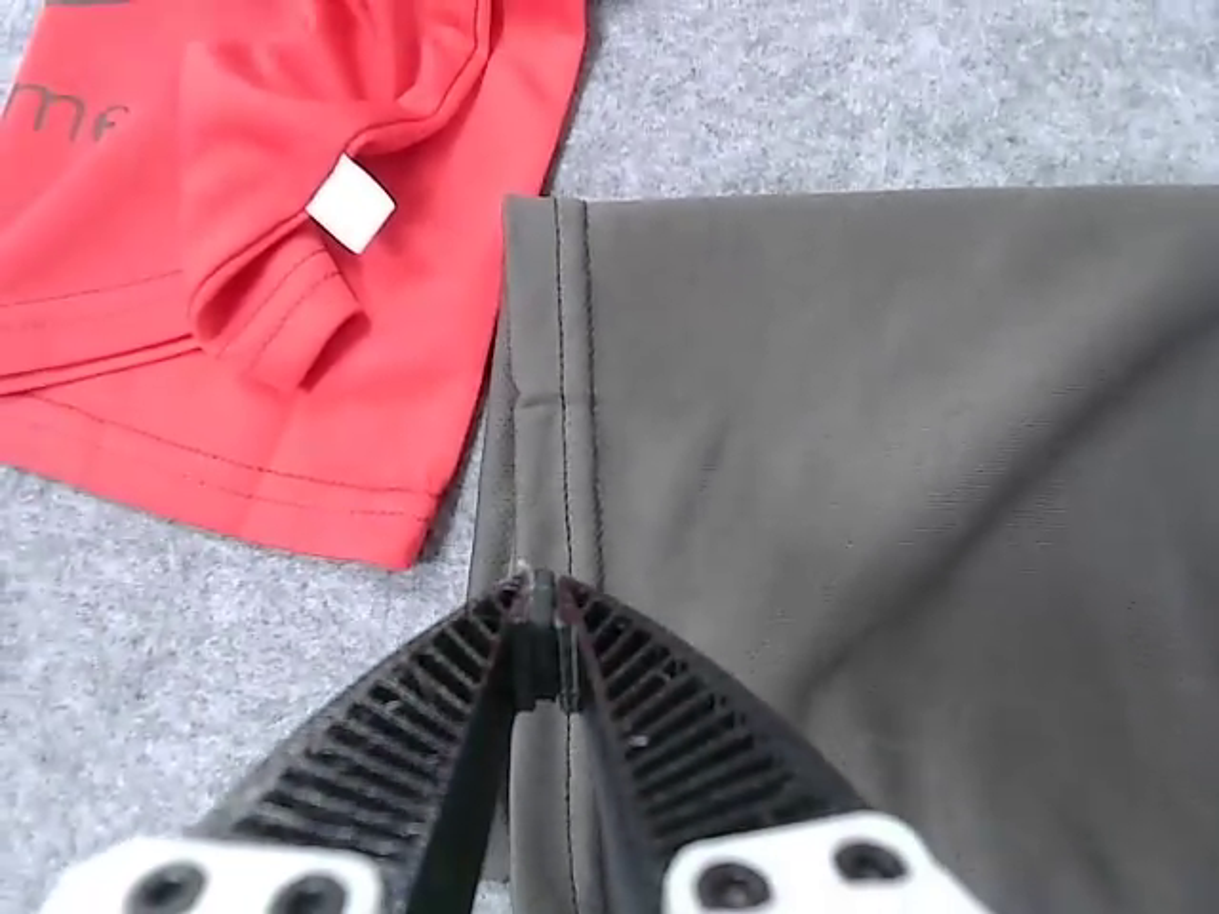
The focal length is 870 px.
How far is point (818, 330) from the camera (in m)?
0.190
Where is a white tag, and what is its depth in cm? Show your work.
Location: (351, 202)
Edges: (322, 183), (380, 227)
Span in the image = √((380 − 322)² + (227 − 183)²) = 73 px
Physical span ≈ 1.6 cm
Distance = focal length × physical span / span in the image = 870 × 1.6 / 73 = 19.1 cm
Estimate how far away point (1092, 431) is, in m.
0.178
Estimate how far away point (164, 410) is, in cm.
21.0
